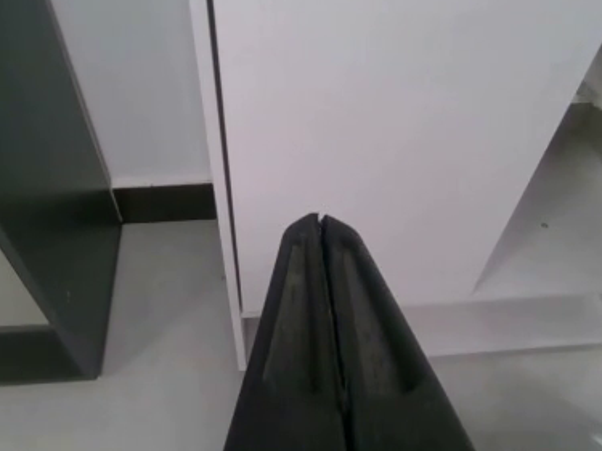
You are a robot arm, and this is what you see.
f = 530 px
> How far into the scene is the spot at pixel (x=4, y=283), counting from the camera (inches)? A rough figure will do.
About 19 in
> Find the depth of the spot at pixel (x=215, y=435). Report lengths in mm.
About 604 mm
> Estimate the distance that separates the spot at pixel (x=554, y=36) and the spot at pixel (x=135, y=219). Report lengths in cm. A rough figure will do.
About 65 cm
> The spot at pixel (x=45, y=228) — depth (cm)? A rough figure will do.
About 52 cm
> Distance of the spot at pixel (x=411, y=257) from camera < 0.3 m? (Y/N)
N
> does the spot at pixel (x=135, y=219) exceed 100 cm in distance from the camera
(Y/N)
N
